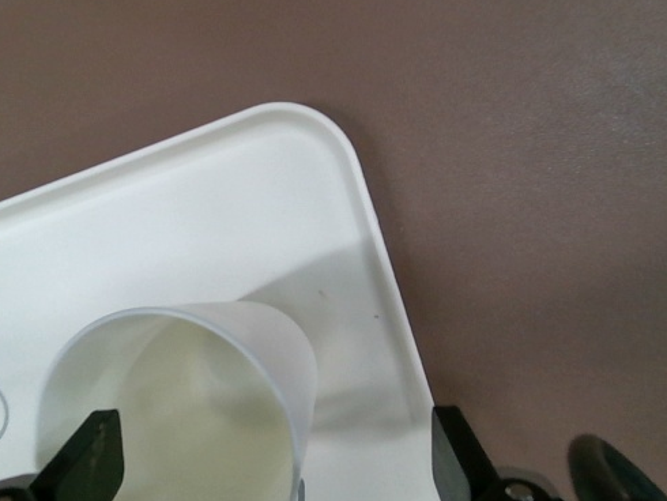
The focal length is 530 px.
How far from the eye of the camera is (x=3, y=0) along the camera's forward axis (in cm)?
23.2

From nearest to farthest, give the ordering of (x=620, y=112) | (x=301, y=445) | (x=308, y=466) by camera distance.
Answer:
(x=301, y=445), (x=620, y=112), (x=308, y=466)

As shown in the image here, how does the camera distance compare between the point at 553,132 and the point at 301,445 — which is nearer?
the point at 301,445

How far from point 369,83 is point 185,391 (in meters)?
0.14

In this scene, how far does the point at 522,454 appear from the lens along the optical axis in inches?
8.33

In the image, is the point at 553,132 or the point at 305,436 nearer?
the point at 305,436

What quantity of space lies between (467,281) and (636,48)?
0.355 feet

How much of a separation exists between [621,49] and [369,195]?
110mm

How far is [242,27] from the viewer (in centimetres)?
21.7

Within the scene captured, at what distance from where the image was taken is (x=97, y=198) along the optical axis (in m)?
0.23

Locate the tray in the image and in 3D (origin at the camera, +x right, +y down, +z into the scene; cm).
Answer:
[213,208], at (-5.1, -1.8, 22.2)

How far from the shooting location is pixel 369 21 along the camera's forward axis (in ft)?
0.69

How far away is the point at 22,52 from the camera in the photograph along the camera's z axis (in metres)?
0.23

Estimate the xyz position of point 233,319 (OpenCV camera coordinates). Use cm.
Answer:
(-3.4, 2.3, 18.0)

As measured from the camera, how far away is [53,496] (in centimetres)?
11.3

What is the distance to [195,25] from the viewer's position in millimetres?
220

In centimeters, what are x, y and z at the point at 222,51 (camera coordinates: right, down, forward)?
(-4.7, -8.5, 21.9)

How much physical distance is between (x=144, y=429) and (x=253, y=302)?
63 mm

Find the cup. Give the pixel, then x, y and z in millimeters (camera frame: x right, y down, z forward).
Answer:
[185, 426], at (-58, 69, 207)
